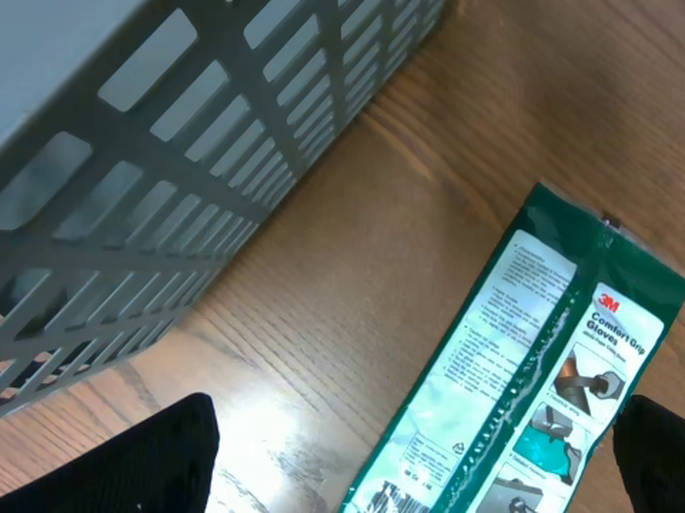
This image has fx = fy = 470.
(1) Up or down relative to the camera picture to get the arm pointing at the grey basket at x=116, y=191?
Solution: up
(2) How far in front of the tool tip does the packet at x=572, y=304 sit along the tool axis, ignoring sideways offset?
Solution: about 21.2cm
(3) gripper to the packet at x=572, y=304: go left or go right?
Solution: right
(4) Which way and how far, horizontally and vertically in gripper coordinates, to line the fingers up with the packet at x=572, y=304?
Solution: 11.5cm right and 10.3cm down
